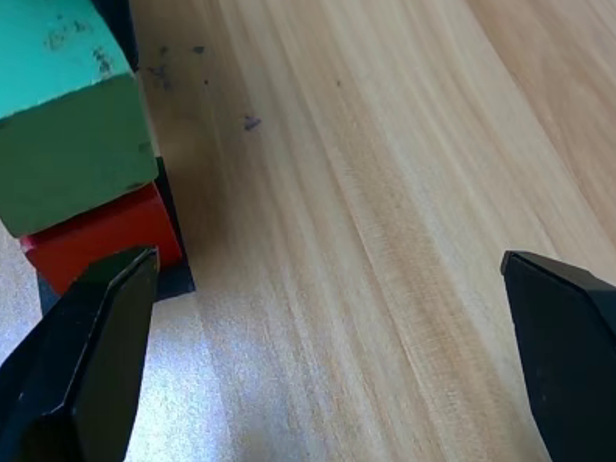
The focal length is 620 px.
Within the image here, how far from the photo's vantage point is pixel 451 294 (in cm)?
20.1

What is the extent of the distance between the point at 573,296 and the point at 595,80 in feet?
0.57

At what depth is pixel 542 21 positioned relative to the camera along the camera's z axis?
0.865ft

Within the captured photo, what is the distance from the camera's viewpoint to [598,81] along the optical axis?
0.25 metres

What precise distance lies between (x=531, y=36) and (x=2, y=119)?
0.701 ft

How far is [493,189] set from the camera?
22.1 cm

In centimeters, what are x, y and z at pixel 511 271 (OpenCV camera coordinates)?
(4.2, 0.8, 12.9)

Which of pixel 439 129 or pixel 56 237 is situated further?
pixel 439 129

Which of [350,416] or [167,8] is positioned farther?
[167,8]

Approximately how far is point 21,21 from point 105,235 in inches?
2.34

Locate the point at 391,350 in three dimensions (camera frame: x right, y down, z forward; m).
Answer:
(0.026, 0.037, 0.192)

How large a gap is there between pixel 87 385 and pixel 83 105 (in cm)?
7.0

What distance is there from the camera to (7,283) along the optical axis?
0.20 meters

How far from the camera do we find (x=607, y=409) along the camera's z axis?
0.09 m

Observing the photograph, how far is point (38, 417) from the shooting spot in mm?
76

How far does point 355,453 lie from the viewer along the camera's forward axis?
0.580 feet

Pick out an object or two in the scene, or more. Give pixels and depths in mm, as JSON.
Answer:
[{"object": "green block", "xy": [25, 84], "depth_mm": 128}, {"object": "red block", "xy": [101, 235], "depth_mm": 169}]
